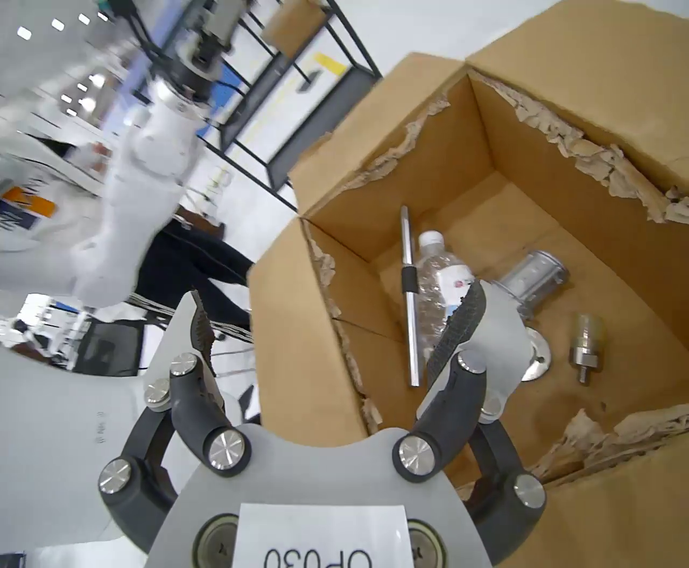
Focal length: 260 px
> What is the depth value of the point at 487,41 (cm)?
about 118 cm
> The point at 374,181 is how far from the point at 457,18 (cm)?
about 193 cm
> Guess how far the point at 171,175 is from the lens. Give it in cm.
about 41 cm
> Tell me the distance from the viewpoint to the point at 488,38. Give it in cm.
about 118 cm
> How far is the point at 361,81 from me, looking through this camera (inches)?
about 49 in
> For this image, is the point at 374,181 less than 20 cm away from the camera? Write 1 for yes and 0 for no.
0
